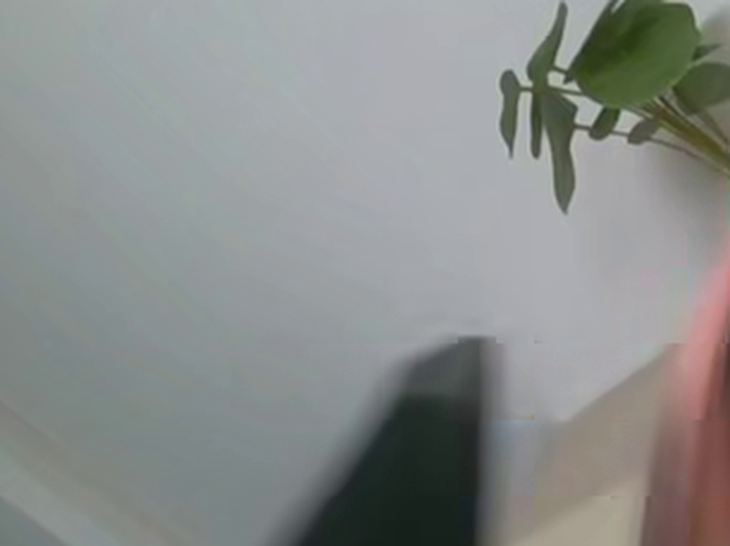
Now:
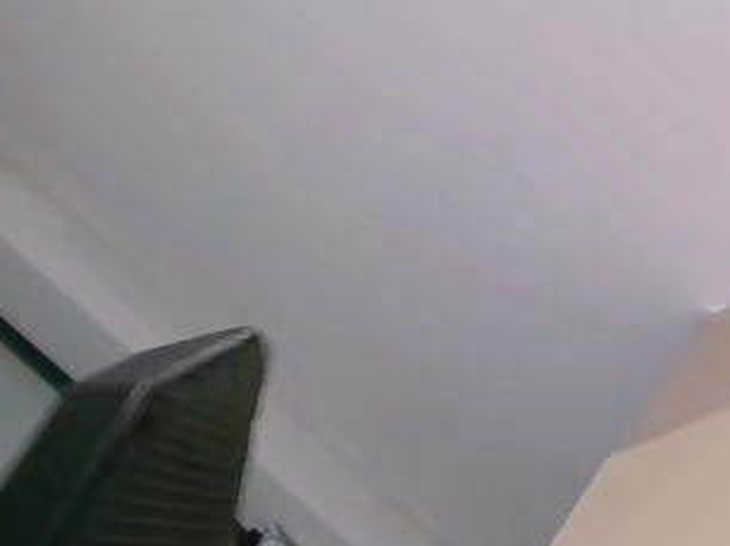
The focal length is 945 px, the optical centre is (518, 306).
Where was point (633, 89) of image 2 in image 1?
[453, 230]
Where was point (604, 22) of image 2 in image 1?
[420, 174]
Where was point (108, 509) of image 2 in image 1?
on the gripper
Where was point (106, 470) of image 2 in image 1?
on the gripper
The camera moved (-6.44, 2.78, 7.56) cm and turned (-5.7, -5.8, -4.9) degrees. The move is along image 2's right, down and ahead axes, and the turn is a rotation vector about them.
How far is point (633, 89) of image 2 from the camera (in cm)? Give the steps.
In image 1: (453, 230)
Lens distortion: small
With the camera's turn undone = (453, 230) rotated by (5.7, 5.8, 4.9) degrees = (559, 133)
Shift in x = 559 - 633 = -74 px
Pixels from centre = 559 - 518 = 41 px
Depth = (focal length * move right - pixels from centre * move ahead) / shift = (945 * (-6.44) - 41 * 7.56) / (-74) = (-6085.8 - 309.96) / (-74) = -6395.76 / (-74) = 86.4 cm
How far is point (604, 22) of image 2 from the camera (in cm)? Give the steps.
In image 1: (420, 174)
Lens distortion: small
With the camera's turn undone = (420, 174) rotated by (5.7, 5.8, 4.9) degrees = (531, 73)
Shift in x = 531 - 604 = -73 px
Pixels from centre = 531 - 518 = 13 px
Depth = (focal length * move right - pixels from centre * move ahead) / shift = (945 * (-6.44) - 13 * 7.56) / (-73) = (-6085.8 - 98.28) / (-73) = -6184.08 / (-73) = 84.7 cm
